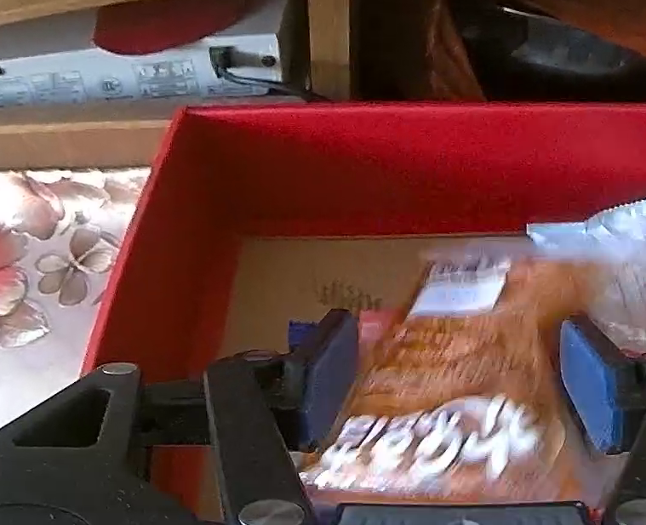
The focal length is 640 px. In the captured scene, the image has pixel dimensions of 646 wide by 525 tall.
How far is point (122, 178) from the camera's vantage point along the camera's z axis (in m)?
0.311

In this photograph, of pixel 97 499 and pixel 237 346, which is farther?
pixel 237 346

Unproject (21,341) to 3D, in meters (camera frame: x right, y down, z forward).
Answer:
(-0.142, 0.040, 0.273)

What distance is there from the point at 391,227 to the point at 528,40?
0.187 meters

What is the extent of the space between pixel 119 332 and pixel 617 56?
13.96 inches

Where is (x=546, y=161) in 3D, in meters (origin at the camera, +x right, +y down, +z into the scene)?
(0.096, -0.043, 0.260)

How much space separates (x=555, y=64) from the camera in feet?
1.299

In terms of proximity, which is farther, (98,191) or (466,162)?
(98,191)

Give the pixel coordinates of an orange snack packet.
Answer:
(457, 374)

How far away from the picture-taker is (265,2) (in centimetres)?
32.2

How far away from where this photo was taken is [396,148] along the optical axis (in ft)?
0.865

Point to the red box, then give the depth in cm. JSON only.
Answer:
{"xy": [465, 153], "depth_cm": 26.1}

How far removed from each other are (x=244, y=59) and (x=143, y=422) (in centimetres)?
25.9

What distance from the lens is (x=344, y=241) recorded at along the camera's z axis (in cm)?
29.6

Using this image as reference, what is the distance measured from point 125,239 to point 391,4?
21.8 centimetres

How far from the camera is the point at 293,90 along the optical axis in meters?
0.329

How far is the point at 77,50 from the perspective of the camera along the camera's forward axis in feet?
1.050

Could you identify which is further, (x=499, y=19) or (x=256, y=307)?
(x=499, y=19)

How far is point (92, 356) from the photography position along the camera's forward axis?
0.184 m
